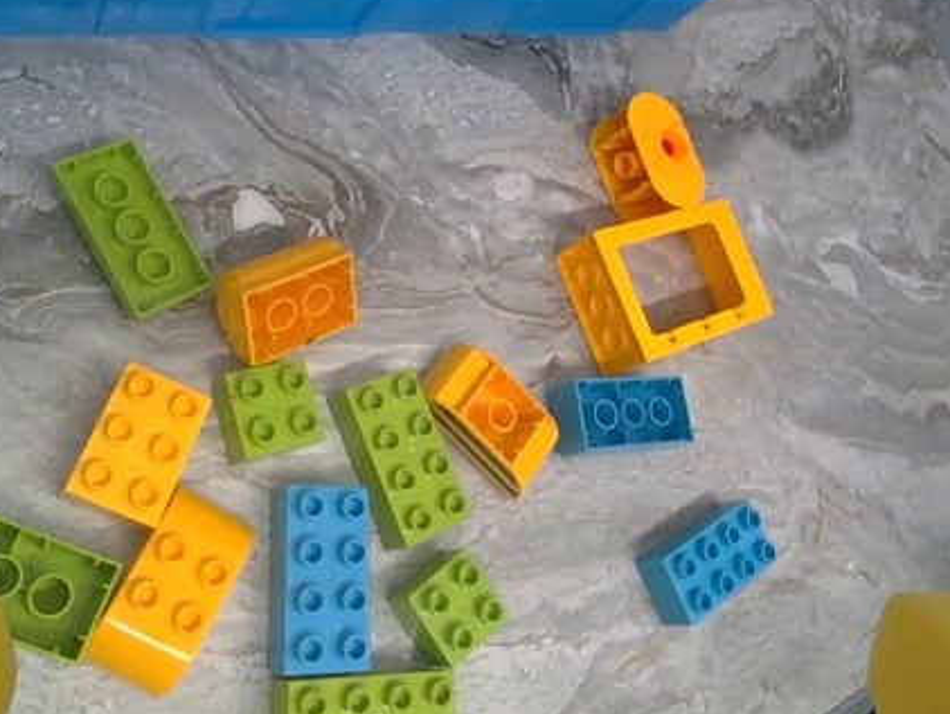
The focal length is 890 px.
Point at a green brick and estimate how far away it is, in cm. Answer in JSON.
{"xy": [52, 588], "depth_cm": 26.8}
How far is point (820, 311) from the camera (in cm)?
51.1
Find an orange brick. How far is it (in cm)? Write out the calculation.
Pixel: (154, 629)
Opposite edges: (132, 571), (214, 618)
Size in pixels = √((214 − 132)² + (618 − 571)²) = 95 px
Actual size ≈ 3.1 cm
Distance = focal length × actual size / size in pixels = 890 × 3.1 / 95 = 29.0 cm
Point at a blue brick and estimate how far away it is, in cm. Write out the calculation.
Pixel: (318, 521)
Opposite edges: (319, 487), (319, 674)
Size in pixels = 674 − 487 = 187 px
Actual size ≈ 6.2 cm
Distance = focal length × actual size / size in pixels = 890 × 6.2 / 187 = 29.5 cm
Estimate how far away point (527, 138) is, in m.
0.443
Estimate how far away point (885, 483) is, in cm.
49.4
